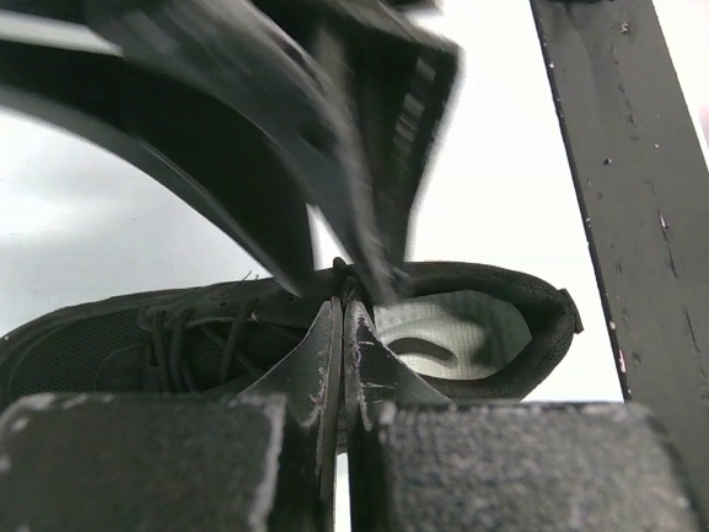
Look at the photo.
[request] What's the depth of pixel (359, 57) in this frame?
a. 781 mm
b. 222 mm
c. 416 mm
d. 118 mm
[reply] d.
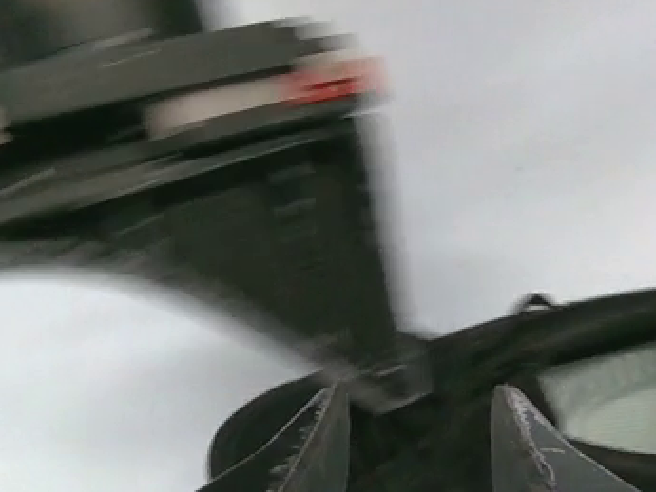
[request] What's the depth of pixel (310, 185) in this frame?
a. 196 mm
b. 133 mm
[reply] a.
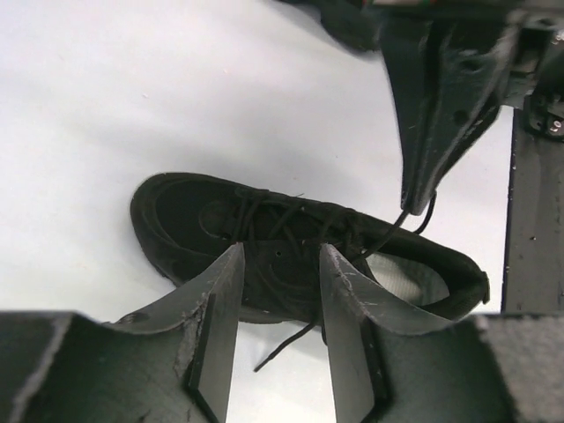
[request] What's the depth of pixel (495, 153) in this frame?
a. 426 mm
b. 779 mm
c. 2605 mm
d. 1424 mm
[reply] a.
